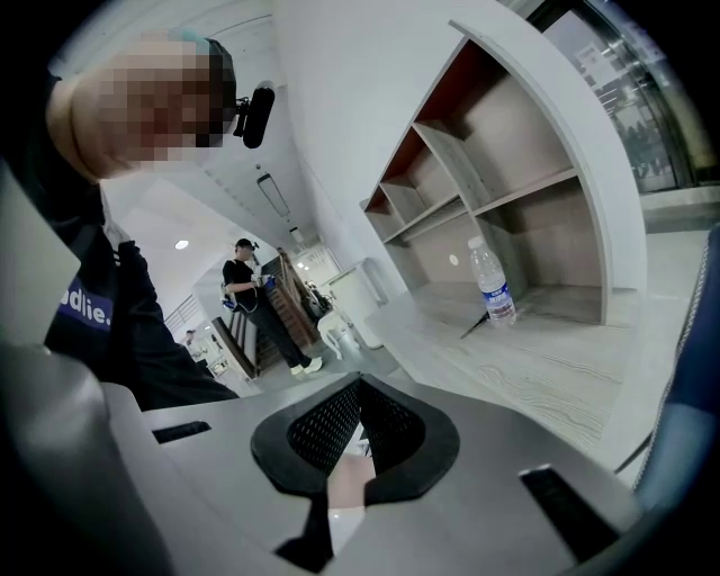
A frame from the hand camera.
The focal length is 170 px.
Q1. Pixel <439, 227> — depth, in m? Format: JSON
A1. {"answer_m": 0.639}

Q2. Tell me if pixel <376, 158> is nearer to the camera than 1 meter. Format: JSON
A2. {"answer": true}

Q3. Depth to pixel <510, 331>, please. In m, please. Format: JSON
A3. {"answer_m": 0.308}

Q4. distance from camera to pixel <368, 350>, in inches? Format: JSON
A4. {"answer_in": 63.3}

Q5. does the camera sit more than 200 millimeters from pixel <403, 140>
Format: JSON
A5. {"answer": true}

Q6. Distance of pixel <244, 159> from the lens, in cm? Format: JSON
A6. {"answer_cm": 148.6}

